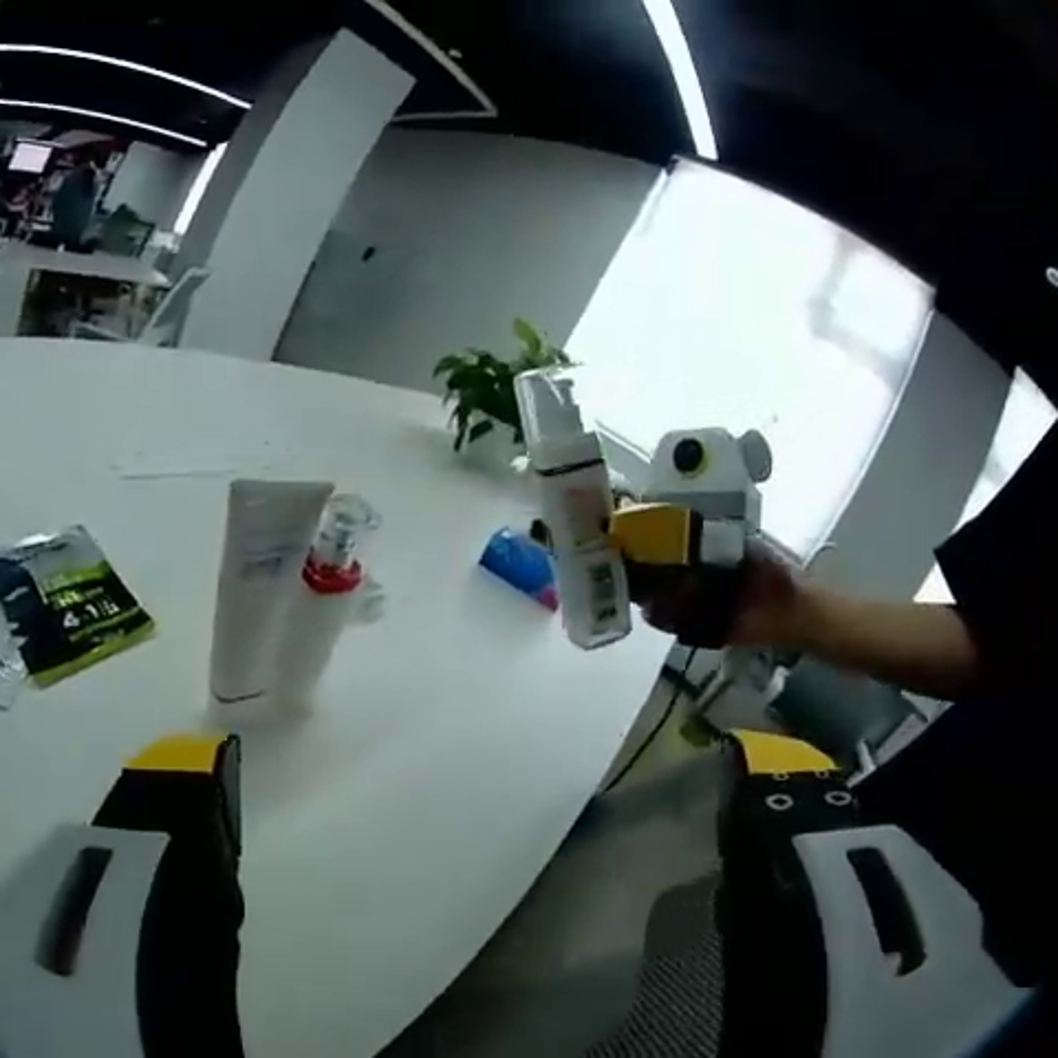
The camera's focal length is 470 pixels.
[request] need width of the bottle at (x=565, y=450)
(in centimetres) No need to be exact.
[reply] 3 centimetres.
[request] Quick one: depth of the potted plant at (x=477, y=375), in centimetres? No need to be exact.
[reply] 106 centimetres.
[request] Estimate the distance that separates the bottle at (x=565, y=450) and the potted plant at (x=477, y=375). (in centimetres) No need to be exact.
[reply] 94 centimetres.
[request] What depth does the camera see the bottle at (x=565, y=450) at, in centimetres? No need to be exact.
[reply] 19 centimetres.
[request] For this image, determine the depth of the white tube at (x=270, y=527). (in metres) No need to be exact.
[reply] 0.21 metres.
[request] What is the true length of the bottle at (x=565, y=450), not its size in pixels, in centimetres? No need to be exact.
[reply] 12 centimetres.
